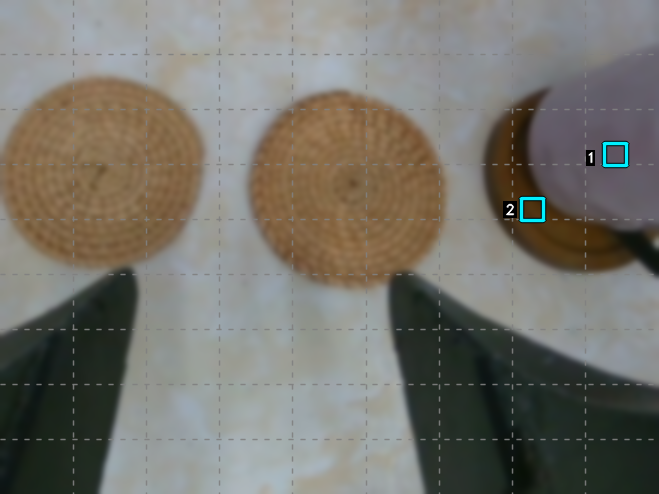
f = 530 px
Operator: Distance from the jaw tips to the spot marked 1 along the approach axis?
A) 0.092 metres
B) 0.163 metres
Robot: A)
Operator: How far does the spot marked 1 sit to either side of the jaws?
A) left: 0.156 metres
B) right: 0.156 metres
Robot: B)
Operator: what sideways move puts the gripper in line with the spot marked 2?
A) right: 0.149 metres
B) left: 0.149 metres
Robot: A)
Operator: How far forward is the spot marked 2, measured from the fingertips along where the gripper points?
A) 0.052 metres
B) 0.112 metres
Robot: B)
